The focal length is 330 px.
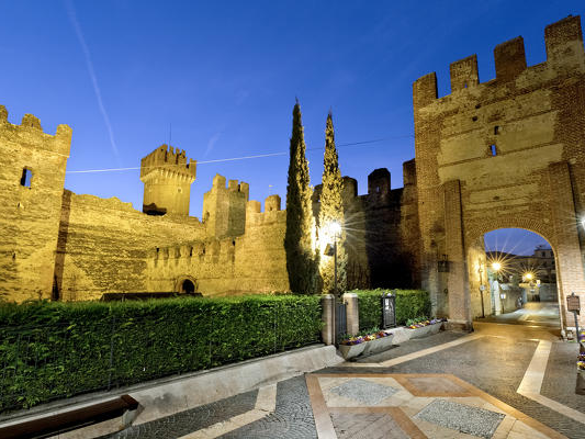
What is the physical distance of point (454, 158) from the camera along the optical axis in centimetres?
1458

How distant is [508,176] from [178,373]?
13.8 metres

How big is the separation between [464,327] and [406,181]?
7.55m

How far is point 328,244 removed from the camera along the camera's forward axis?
442 inches

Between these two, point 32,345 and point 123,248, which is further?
point 123,248

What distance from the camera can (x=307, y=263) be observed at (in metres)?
11.2

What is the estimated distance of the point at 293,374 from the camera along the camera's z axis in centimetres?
693

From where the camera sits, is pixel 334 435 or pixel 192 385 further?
pixel 192 385

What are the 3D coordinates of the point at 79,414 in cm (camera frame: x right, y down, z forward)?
(-261, 239, 398)

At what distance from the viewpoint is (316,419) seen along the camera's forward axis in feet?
15.4

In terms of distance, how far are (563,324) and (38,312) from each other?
48.3 ft

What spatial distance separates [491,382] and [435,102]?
12.9 m

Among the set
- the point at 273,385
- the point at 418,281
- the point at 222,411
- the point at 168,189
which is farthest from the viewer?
the point at 168,189

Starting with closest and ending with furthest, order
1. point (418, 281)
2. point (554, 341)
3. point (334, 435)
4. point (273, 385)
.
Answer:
point (334, 435)
point (273, 385)
point (554, 341)
point (418, 281)

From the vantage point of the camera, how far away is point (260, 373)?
6.40 metres

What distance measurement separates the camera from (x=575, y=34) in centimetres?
1221

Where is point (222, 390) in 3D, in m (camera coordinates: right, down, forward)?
(-1.22, 2.97, 5.66)

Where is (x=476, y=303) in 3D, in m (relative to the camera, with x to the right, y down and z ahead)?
(9.41, 4.30, 16.70)

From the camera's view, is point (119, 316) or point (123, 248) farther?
point (123, 248)

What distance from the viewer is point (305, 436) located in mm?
4210

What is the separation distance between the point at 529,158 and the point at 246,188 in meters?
25.8

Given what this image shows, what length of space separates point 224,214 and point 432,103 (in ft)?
69.9

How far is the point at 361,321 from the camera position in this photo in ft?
33.6
